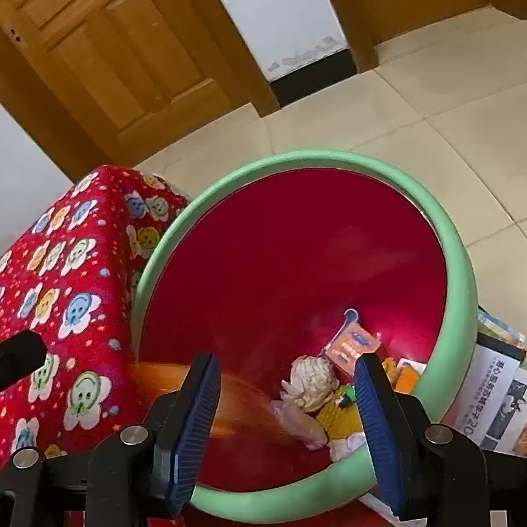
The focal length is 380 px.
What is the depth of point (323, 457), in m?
0.364
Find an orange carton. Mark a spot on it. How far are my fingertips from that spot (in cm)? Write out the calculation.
Where the fingertips would meet: at (294, 369), depth ≈ 12.9 cm
Orange carton: at (352, 345), depth ≈ 39.7 cm
Ahead = object depth − fingertip depth = 39.7 − 12.9 = 26.8 cm
Right of the fingertips ≈ 6.4 cm
Down from the fingertips ≈ 5.0 cm
Distance = √(ahead² + right² + down²) = √(26.8² + 6.4² + 5.0²) = 28.0 cm
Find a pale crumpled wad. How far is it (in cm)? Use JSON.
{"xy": [312, 382], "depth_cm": 39.6}
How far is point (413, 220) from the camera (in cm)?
23.2
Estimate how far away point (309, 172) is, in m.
0.275
